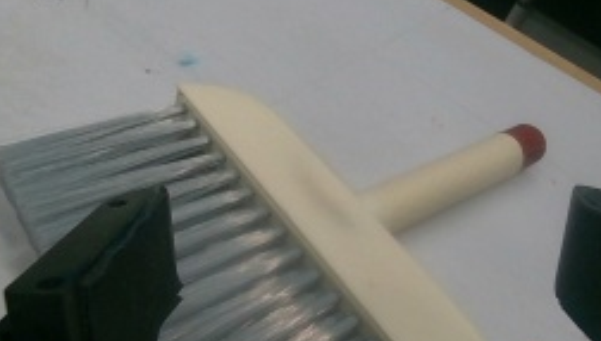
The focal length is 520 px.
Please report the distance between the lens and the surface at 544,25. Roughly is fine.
1534 millimetres
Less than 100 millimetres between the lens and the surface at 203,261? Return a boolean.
False
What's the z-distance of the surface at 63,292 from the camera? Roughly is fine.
64 millimetres
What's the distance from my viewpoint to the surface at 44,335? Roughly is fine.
65 millimetres
